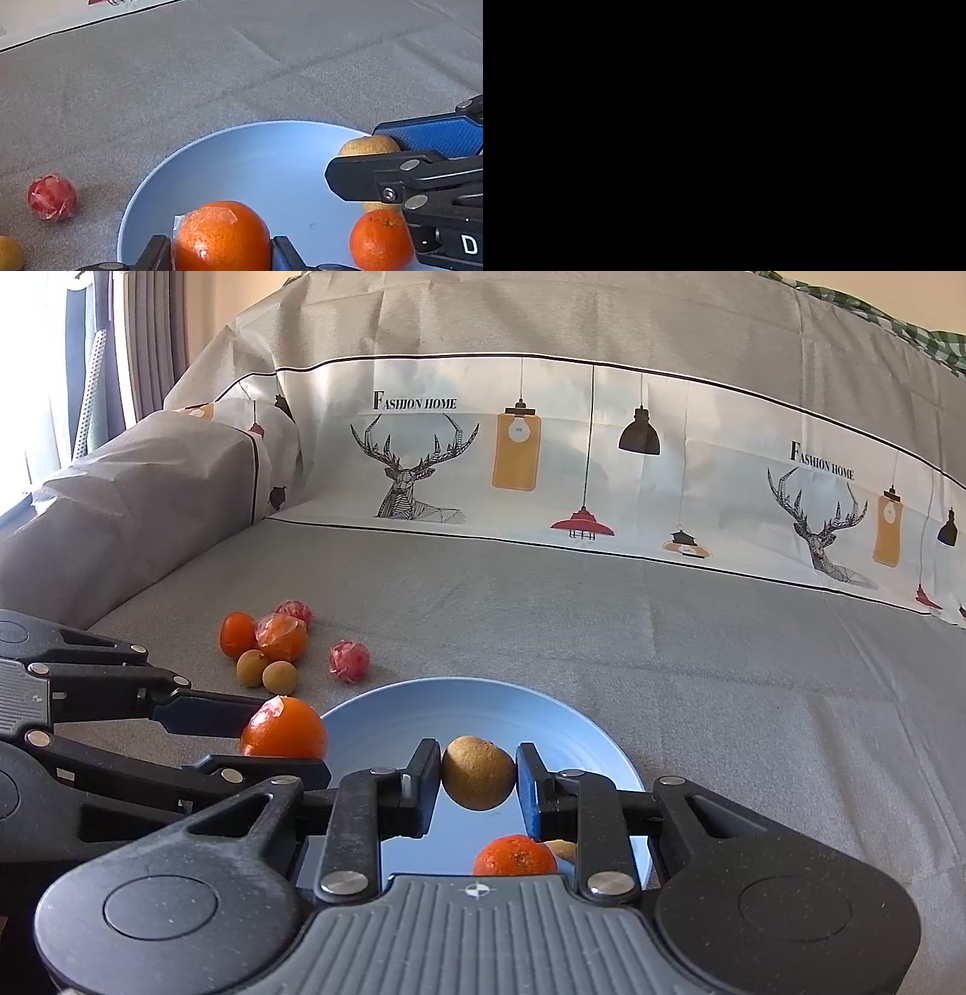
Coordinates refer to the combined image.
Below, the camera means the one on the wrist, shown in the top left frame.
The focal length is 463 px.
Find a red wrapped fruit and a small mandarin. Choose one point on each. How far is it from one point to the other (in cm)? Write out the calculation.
Red wrapped fruit: at (52, 197), depth ~ 26.4 cm
Small mandarin: at (380, 242), depth ~ 22.6 cm
Difference across the image ~ 18.6 cm
Depth difference = 26.4 - 22.6 = 3.8 cm
Distance = sqrt(difference across the image**2 + depth difference**2) = sqrt(18.6**2 + 3.8**2) = 19.0 cm
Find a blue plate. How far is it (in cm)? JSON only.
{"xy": [235, 169], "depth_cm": 30.0}
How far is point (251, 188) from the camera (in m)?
0.293
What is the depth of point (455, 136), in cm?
17.4
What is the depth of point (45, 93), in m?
0.392
